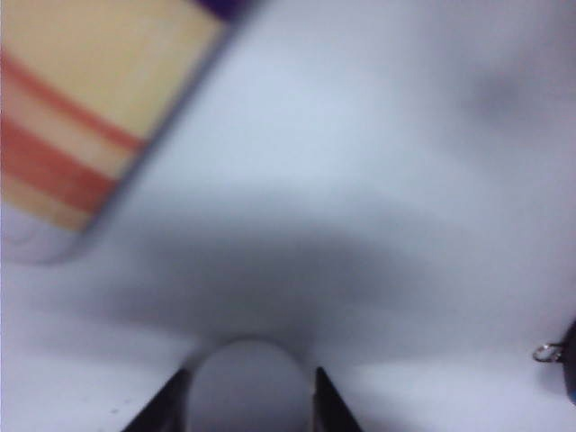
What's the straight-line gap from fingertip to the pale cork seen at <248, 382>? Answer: 0.8cm
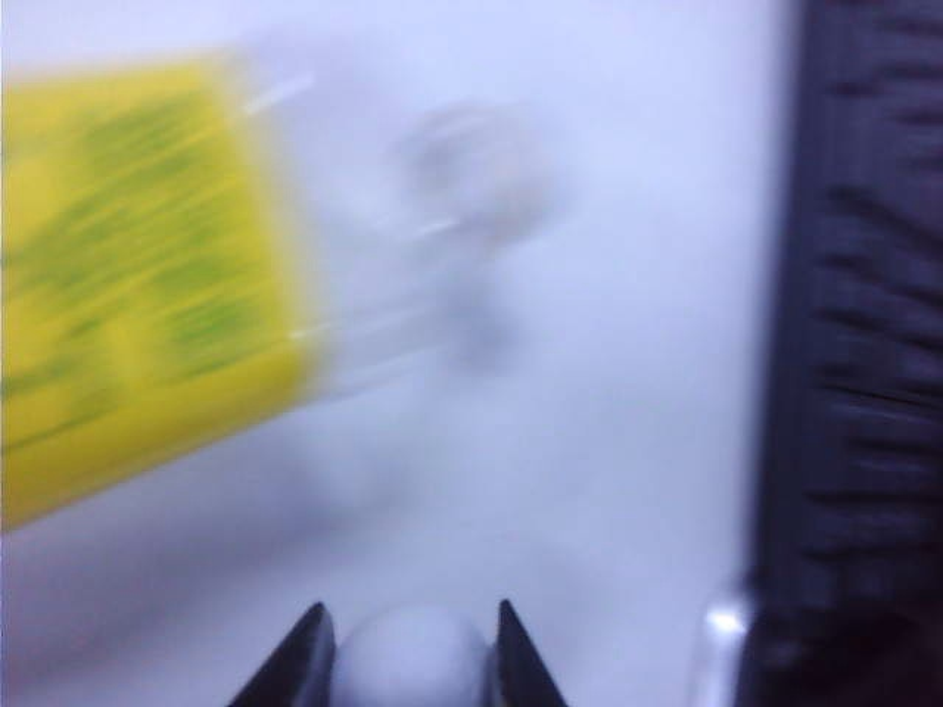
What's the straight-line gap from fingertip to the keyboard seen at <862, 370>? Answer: 20.5cm
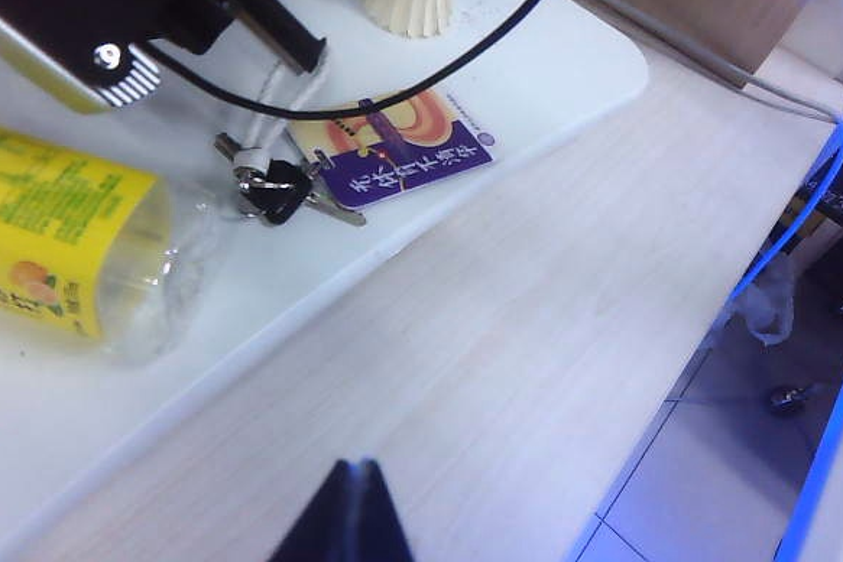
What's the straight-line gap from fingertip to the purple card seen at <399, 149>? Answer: 27.2cm
